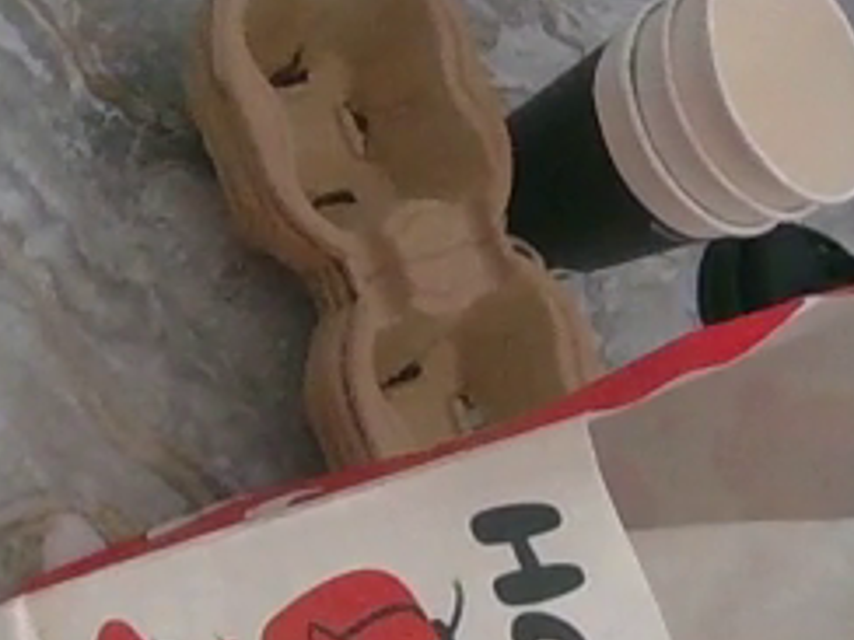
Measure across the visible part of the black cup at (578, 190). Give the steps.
True span ≈ 6.6 cm
Edge pixels: (539, 92), (608, 264)
Apparent span = √((608 − 539)² + (264 − 92)²) = 185 px
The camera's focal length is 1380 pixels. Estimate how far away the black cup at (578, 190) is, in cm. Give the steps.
Depth = focal length × true span / apparent span = 1380 × 6.6 / 185 = 49.2 cm
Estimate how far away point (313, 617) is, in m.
0.231
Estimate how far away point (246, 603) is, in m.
0.248
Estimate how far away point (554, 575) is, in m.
0.185
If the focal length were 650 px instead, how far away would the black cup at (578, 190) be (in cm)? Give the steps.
Depth = focal length × true span / apparent span = 650 × 6.6 / 185 = 23.2 cm
